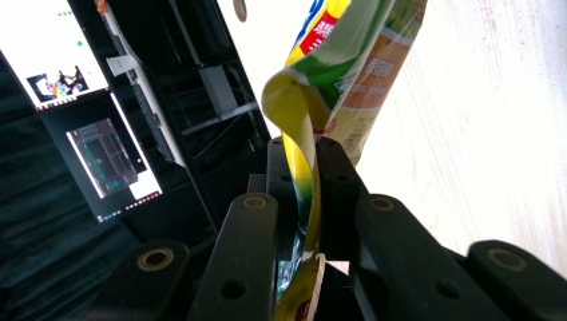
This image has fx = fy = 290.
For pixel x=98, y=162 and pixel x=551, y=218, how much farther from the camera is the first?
133.3 cm
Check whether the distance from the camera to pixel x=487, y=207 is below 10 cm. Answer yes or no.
no
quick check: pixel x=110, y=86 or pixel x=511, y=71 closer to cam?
pixel x=511, y=71
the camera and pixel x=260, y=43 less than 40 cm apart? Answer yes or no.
no
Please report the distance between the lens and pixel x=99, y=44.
153.9 cm
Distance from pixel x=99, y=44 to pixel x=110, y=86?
22.5 cm
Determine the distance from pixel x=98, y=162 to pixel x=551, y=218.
180.5 cm
